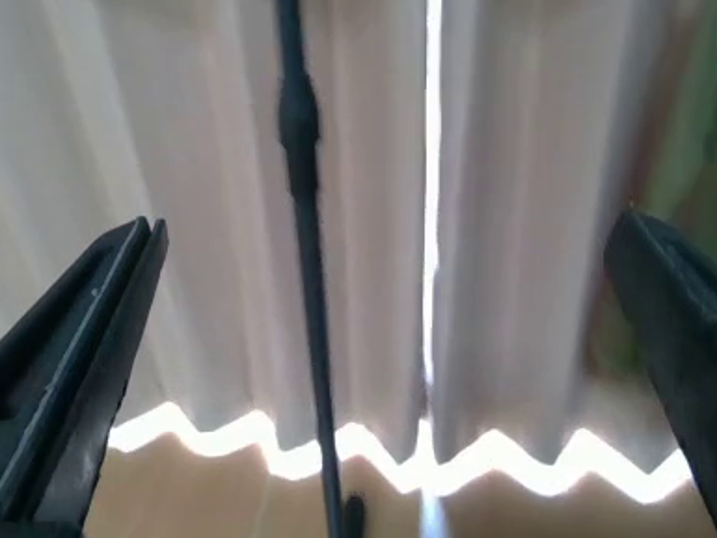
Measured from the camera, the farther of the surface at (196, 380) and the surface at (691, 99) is the surface at (196, 380).
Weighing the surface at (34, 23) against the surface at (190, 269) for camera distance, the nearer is the surface at (34, 23).
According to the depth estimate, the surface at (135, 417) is 45.1 inches from the camera.
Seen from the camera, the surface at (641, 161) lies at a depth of 26.0 inches.
